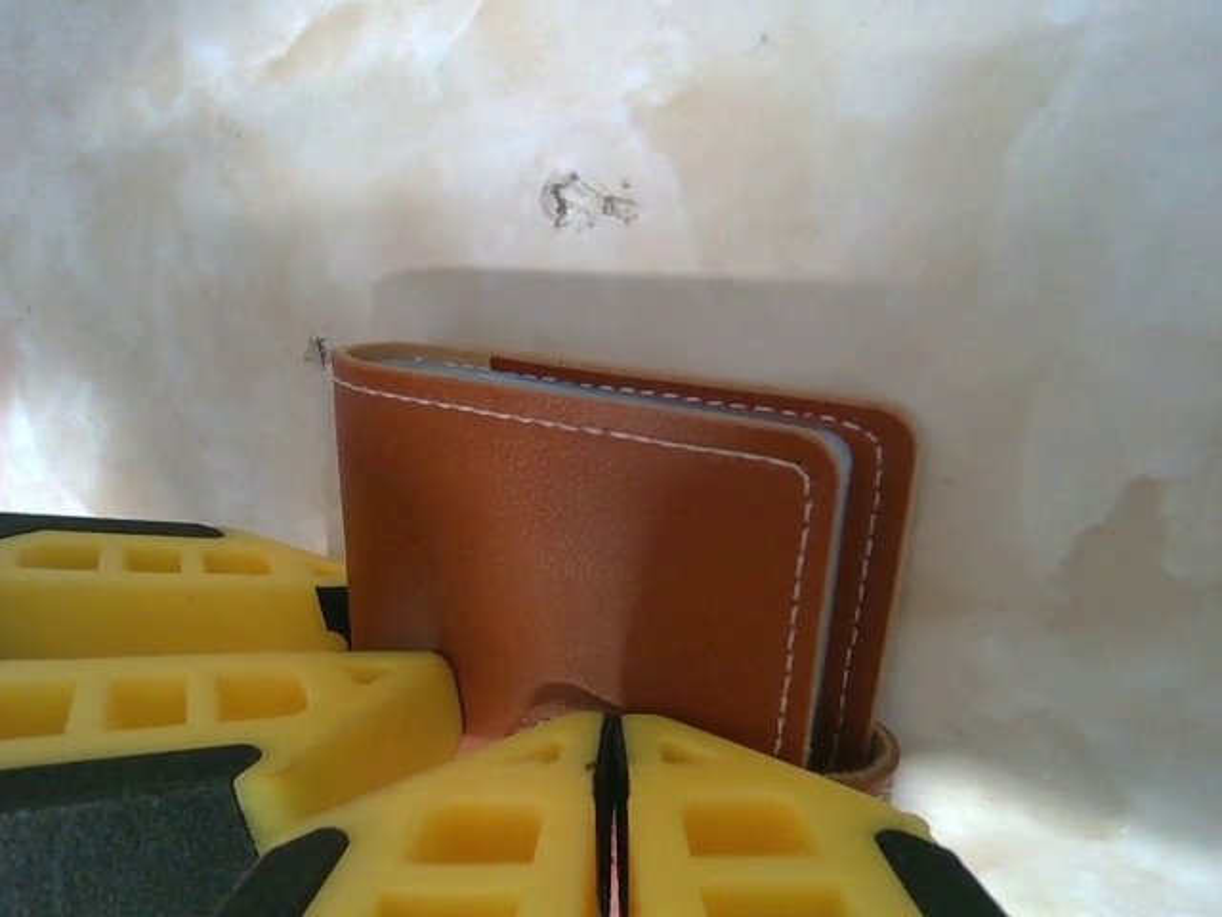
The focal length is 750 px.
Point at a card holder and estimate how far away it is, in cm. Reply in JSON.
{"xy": [604, 539], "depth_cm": 8.7}
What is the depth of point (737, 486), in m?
0.08
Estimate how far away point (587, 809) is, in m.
0.07
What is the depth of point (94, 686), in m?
0.08
